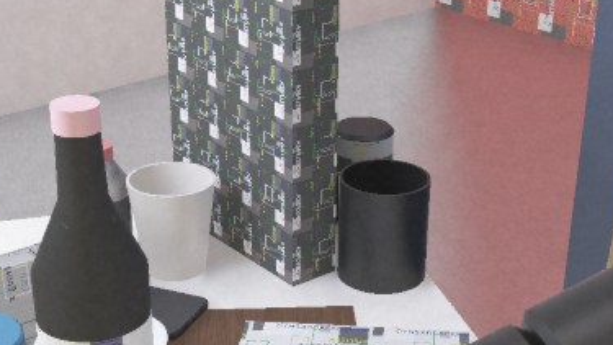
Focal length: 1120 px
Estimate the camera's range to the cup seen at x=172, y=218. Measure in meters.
Its depth is about 1.089 m.
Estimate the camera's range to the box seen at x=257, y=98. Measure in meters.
Its depth is about 1.084 m.
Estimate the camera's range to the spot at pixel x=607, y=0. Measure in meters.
Its depth is about 1.338 m.
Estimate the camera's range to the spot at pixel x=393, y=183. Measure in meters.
Its depth is about 1.150 m.
